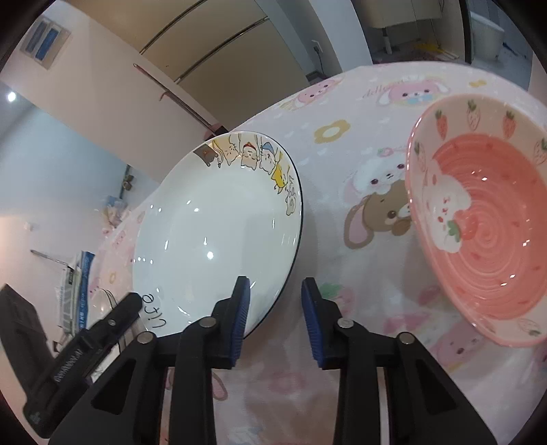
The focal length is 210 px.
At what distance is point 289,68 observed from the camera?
0.80 meters

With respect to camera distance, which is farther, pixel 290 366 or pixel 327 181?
pixel 327 181

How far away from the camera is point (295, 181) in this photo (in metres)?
0.12

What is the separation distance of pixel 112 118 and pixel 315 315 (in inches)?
67.53

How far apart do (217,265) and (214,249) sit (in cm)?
1.6

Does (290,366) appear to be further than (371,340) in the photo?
Yes

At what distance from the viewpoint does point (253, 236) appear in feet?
0.53

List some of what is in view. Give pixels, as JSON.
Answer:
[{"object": "pink strawberry bowl", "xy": [485, 226]}]

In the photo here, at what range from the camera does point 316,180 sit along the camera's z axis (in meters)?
0.15

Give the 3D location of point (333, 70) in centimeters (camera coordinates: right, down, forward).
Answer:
(38.5, -99.4, 100.5)

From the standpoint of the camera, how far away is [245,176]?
0.603 ft

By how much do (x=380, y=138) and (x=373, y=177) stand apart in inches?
1.51

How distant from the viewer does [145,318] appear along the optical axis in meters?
0.15

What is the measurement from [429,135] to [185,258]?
21.5 centimetres

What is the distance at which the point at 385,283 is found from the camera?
10.4 cm

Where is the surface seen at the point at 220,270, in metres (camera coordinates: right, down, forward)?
(-0.043, 0.034, 0.166)

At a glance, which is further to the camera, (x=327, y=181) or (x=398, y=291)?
(x=327, y=181)

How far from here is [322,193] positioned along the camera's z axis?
0.15 metres
